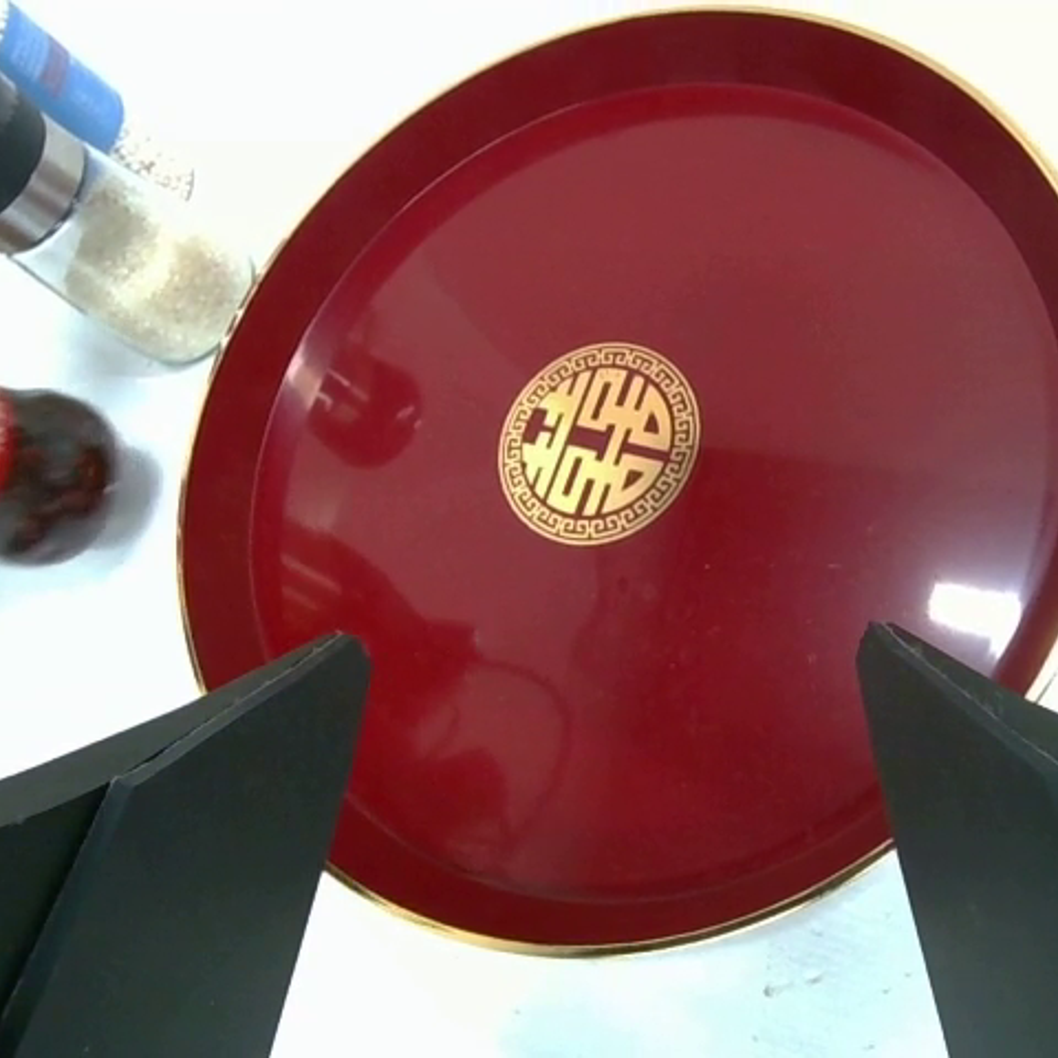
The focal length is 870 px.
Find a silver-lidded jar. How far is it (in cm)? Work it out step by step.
Pixel: (117, 247)
Opposite edges: (11, 259), (93, 153)
Size in the image = √((93 - 11)² + (259 - 153)²) = 134 px
Physical size ≈ 4.7 cm
Distance = focal length · physical size / size in the image = 870 · 4.7 / 134 = 30.5 cm
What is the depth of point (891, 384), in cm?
25.4
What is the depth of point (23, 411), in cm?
30.6
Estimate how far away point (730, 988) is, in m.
0.23
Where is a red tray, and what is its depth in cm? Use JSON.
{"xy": [691, 358], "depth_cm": 27.9}
